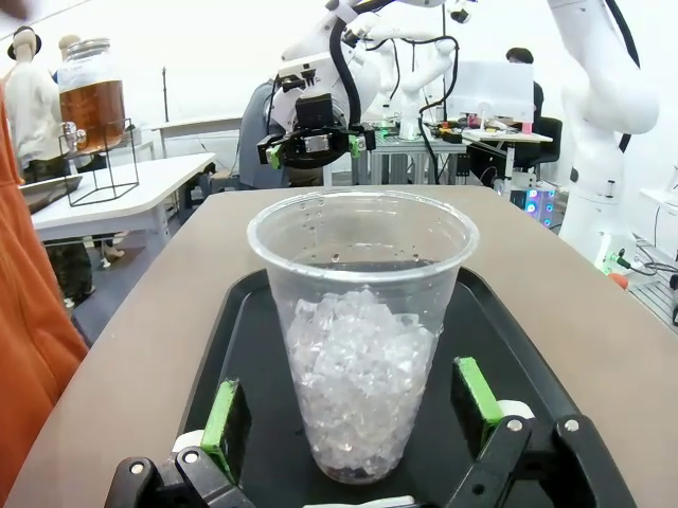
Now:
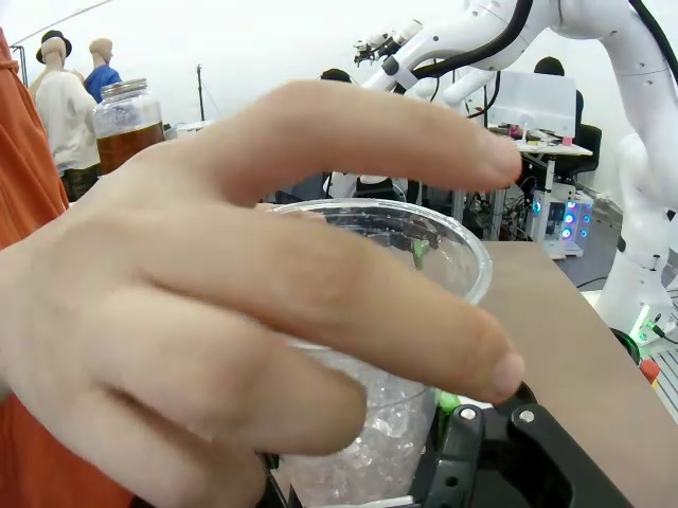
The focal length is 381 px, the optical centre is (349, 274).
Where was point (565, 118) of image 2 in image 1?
[522, 103]
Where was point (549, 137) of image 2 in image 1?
[508, 126]
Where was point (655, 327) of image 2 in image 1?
[620, 260]
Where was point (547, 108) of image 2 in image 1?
[504, 95]
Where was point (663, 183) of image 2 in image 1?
[608, 105]
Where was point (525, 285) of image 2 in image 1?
[476, 211]
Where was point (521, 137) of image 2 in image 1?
[479, 125]
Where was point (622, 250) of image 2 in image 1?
[575, 180]
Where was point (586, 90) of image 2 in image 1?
[546, 86]
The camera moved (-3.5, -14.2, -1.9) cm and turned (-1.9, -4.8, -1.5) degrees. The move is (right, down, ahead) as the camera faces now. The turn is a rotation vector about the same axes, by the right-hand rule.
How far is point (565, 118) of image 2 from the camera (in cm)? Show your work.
Match in image 1: (522, 103)
Lens distortion: too large to triangulate
Depth ≈ 187.4 cm
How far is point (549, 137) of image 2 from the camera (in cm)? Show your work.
Match in image 1: (508, 126)
Lens distortion: too large to triangulate
Depth ≈ 208.5 cm
